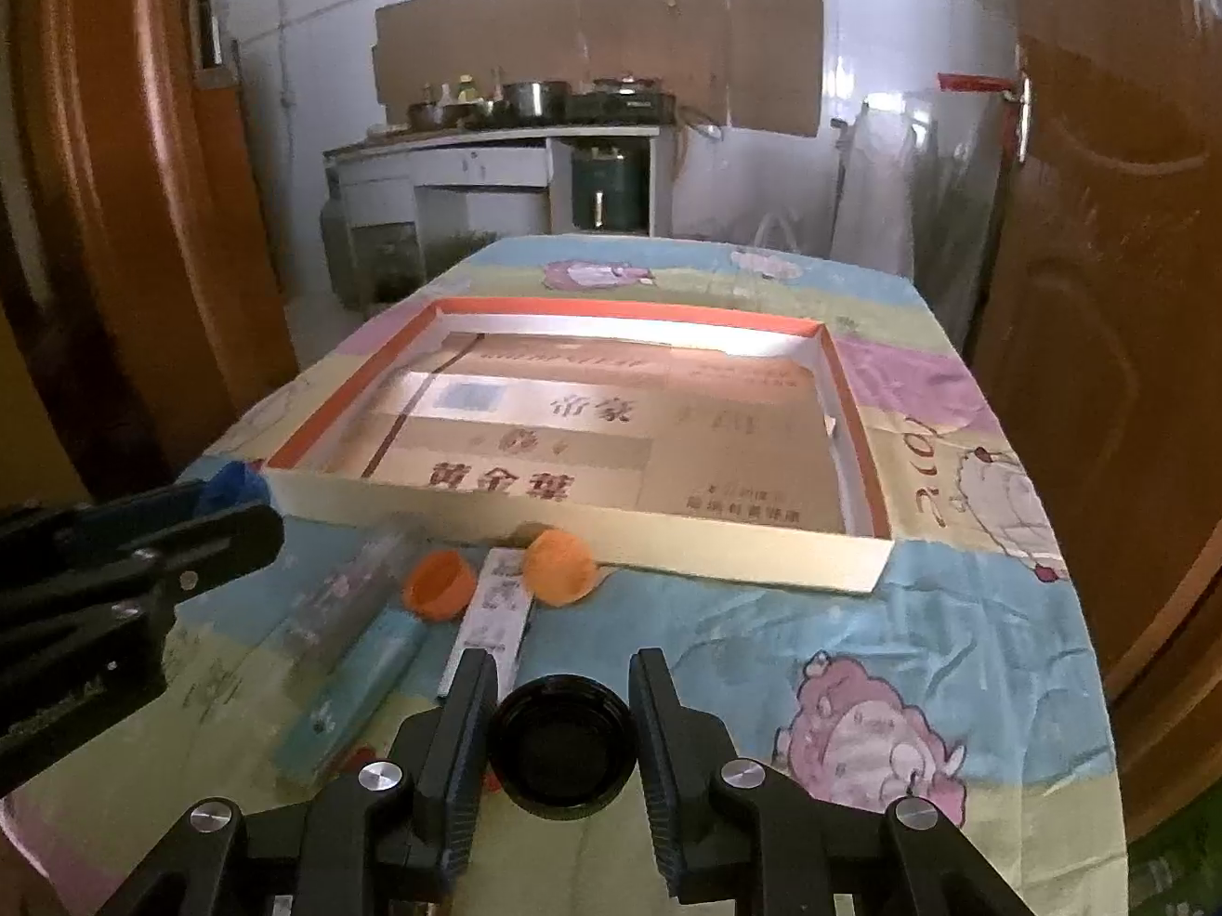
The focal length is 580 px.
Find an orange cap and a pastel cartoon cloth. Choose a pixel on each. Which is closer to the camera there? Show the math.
Orange cap: at (440, 587), depth ~ 22.6 cm
Pastel cartoon cloth: at (956, 687), depth ~ 18.5 cm
Comparison: 18.5 < 22.6
Answer: pastel cartoon cloth
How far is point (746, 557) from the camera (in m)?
0.226
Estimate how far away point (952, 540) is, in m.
0.246
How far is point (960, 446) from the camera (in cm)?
30.8
